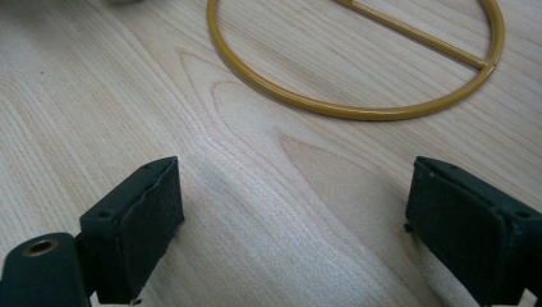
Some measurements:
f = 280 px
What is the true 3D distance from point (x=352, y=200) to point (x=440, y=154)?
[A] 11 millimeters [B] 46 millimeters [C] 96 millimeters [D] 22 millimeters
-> B
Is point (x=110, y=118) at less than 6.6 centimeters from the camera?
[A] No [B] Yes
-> A
